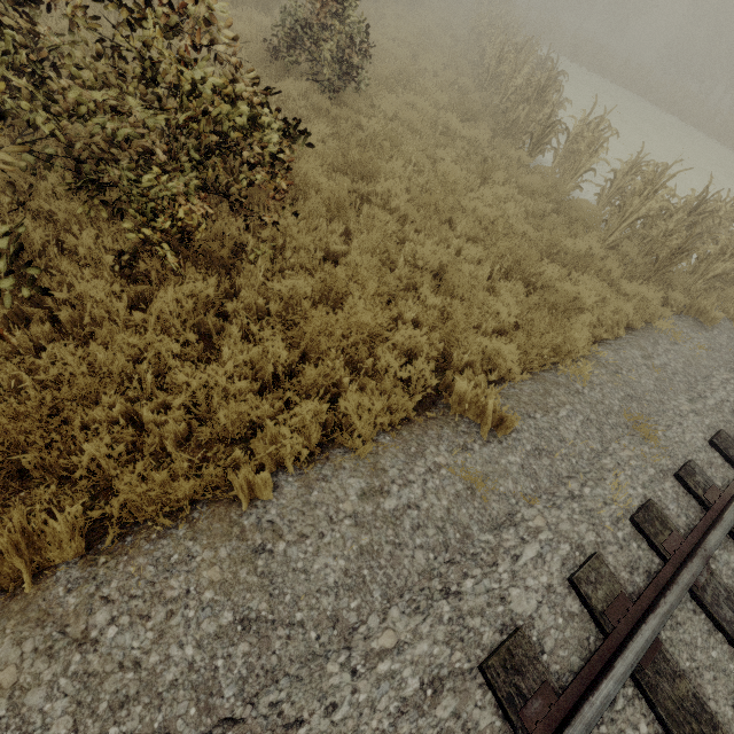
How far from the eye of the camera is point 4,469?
2564 millimetres

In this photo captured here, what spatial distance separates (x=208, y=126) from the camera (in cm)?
320

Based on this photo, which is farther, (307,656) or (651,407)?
(651,407)

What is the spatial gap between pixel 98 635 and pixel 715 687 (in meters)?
4.23

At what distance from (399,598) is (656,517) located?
2636mm

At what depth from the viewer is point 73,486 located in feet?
9.27

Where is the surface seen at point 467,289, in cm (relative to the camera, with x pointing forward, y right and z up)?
(546, 149, 115)

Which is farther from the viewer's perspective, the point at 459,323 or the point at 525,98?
the point at 525,98

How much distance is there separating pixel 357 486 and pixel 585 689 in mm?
1952

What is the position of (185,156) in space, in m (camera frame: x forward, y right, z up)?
(3.32, -1.64, 1.90)

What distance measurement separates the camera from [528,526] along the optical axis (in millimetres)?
3123

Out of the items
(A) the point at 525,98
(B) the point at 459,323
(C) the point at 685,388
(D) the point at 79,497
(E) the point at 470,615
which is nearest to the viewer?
(E) the point at 470,615

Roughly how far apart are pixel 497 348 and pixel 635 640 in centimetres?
303

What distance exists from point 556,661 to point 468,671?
687 millimetres

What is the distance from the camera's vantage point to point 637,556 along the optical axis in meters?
3.19

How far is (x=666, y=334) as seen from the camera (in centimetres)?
614

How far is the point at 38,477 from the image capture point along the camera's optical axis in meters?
2.69

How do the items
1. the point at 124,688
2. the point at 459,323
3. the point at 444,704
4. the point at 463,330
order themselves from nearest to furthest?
the point at 124,688
the point at 444,704
the point at 459,323
the point at 463,330

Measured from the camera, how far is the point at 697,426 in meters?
4.60

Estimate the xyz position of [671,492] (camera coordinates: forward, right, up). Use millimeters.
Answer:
(3762, 3121, -1287)

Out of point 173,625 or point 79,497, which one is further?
point 79,497

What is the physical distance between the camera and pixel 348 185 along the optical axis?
6234 mm
